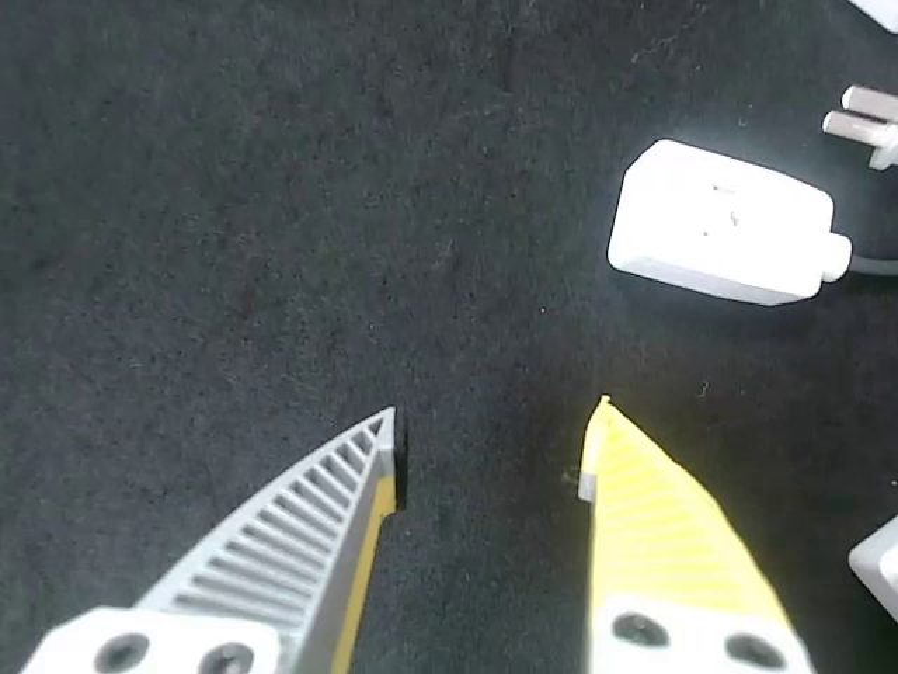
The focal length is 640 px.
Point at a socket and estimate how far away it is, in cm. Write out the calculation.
Position in the image: (723, 239)
Edges: (619, 198), (863, 266)
Apparent span = sqrt((863 - 619)^2 + (266 - 198)^2) = 253 px
True span ≈ 6.4 cm
Depth = focal length * true span / apparent span = 640 * 6.4 / 253 = 16.2 cm
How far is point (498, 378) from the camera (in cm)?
17.0
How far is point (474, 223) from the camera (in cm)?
17.5
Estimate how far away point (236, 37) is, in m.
0.185
